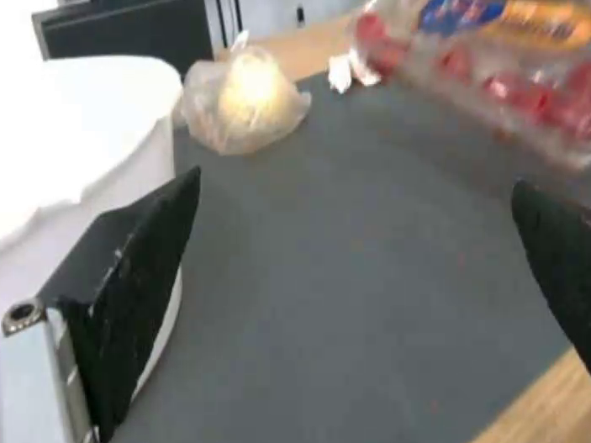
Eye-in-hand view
Q1. The tray seen at (525, 71) — depth?
A1. 200 millimeters

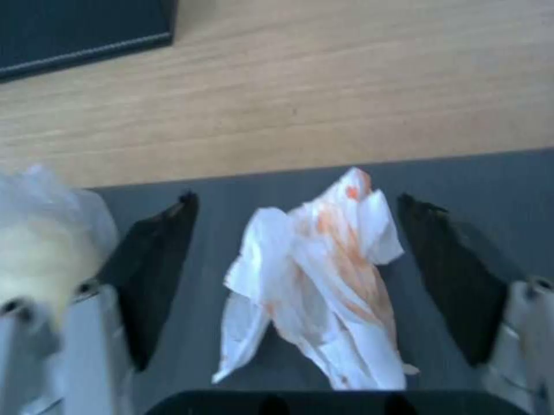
Q2. The crumpled white tissue seen at (324, 277) — depth?
A2. 113 millimeters

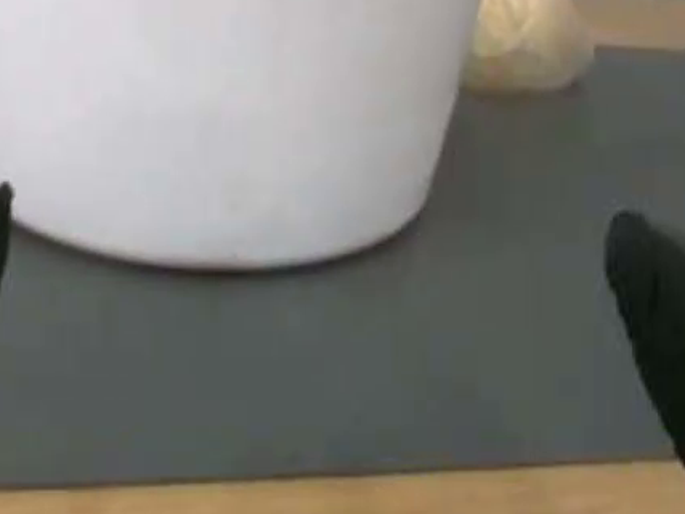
Q3. The bowl seen at (201, 55) — depth?
A3. 200 millimeters

